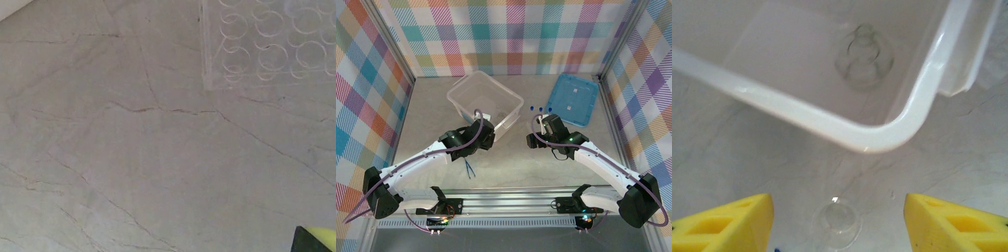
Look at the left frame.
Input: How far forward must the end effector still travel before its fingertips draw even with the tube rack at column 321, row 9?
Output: Roughly 16.3 centimetres.
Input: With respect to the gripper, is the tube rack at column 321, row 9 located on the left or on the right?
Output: Pretty sure it's right.
